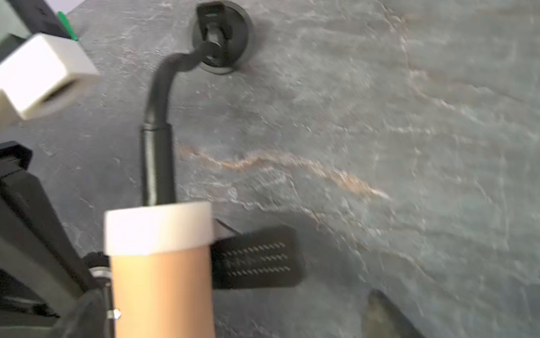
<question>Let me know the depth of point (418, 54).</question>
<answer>Around 290 mm.</answer>
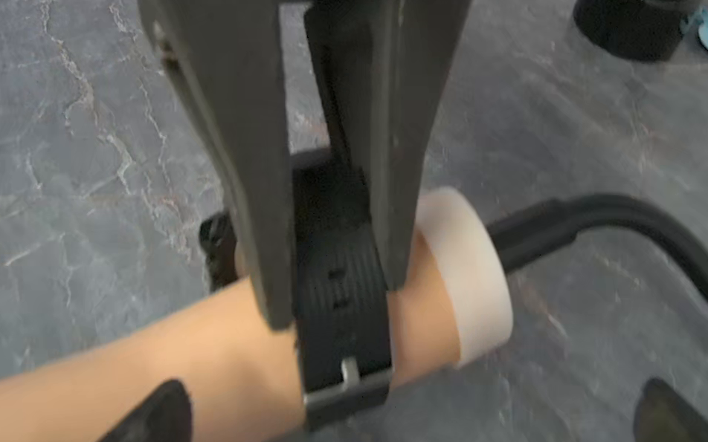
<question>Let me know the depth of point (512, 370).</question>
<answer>Around 224 mm.</answer>
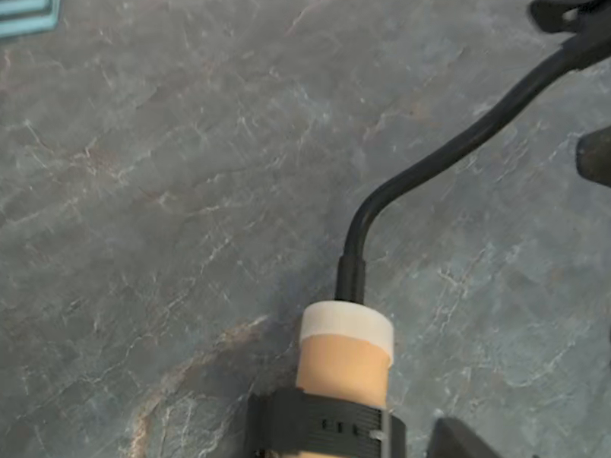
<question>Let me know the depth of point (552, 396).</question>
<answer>Around 368 mm.</answer>
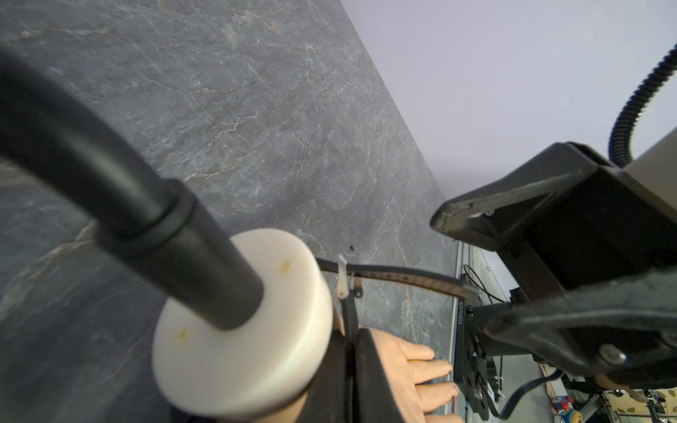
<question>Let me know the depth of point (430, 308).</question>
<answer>Around 290 mm.</answer>
